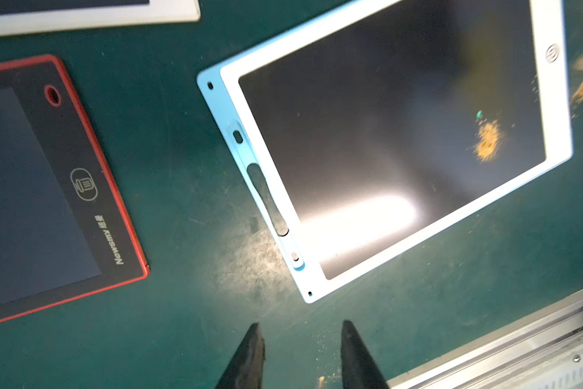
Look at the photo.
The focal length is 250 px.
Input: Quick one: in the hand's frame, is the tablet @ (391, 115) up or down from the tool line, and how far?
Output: 0.041m up
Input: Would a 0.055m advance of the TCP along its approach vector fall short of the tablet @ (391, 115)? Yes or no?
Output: Yes
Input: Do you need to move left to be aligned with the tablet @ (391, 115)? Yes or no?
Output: No
